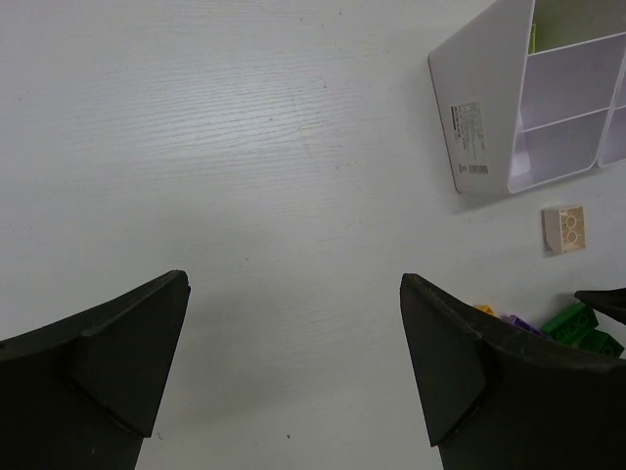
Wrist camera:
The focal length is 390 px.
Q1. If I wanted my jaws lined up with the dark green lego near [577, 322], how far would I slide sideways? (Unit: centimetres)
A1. 30.4 to the right

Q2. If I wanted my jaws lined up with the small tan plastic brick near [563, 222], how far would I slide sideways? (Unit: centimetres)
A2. 27.2 to the right

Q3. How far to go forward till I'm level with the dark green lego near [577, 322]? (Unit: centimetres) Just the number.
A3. 11.4

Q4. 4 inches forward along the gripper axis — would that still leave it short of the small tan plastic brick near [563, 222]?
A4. yes

